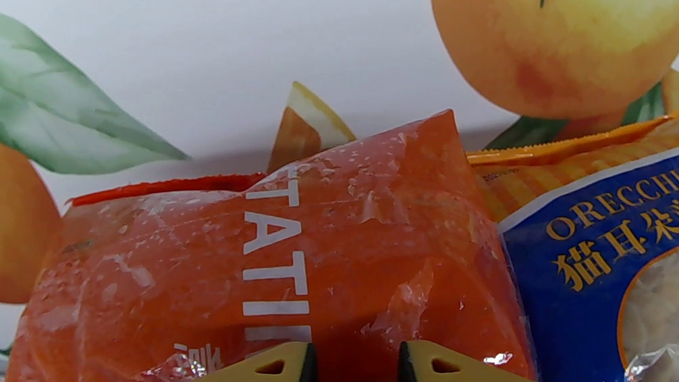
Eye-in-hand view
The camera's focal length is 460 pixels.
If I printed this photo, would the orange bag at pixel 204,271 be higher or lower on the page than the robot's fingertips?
Higher.

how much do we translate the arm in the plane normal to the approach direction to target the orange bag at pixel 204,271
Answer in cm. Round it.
Left: 3 cm; up: 0 cm.

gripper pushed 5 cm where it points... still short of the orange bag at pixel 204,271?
No.

